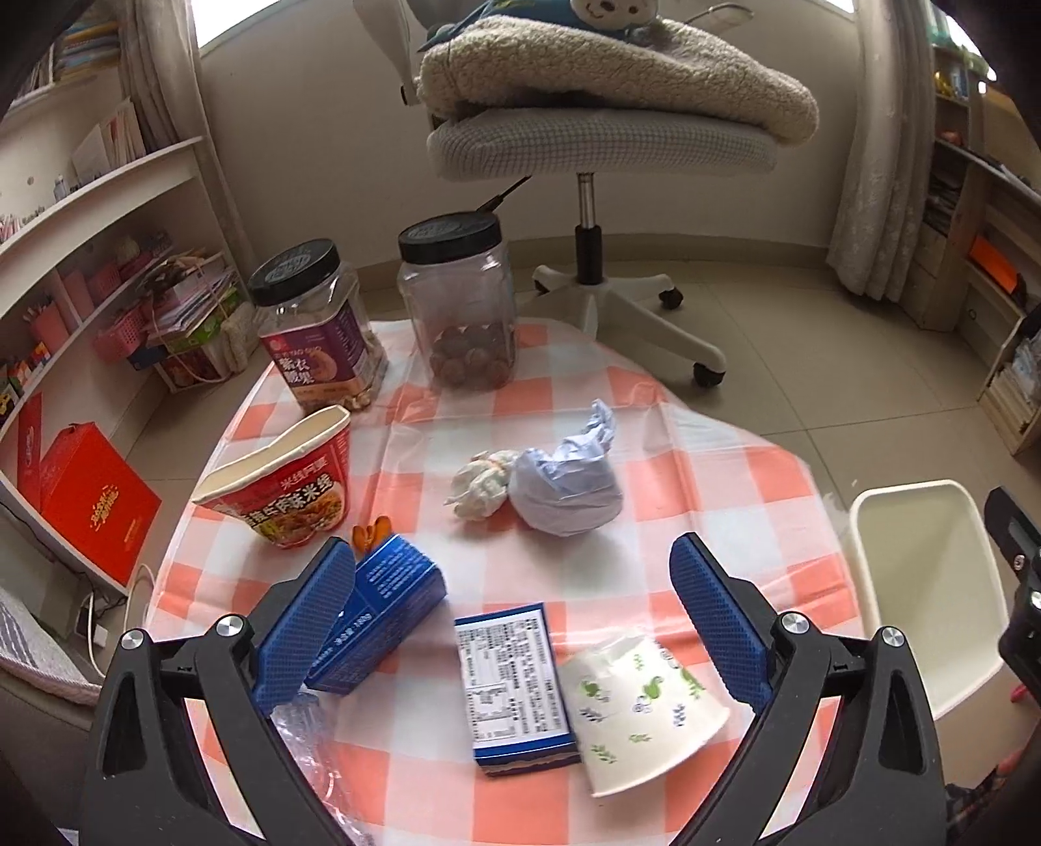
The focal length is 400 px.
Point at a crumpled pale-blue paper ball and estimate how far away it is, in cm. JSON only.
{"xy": [565, 485], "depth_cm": 24.2}
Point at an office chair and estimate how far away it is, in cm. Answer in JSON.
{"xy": [599, 137], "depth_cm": 31.9}
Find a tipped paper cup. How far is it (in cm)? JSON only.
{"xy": [641, 710], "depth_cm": 15.2}
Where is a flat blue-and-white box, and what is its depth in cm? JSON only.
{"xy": [511, 684], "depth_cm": 19.8}
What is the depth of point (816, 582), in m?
0.217
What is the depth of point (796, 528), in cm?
25.1
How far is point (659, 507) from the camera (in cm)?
28.6
